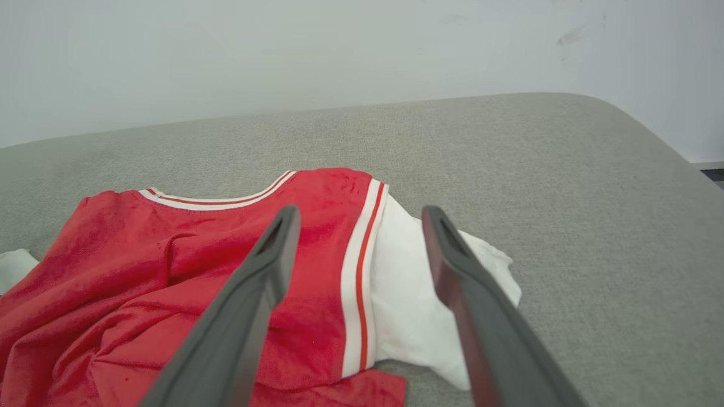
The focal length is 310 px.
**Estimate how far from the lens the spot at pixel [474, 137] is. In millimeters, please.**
That's 330 mm.

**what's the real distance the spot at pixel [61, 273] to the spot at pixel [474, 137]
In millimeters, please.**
Straight line: 379 mm.

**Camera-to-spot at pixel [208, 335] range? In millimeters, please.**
Estimated at 63 mm.

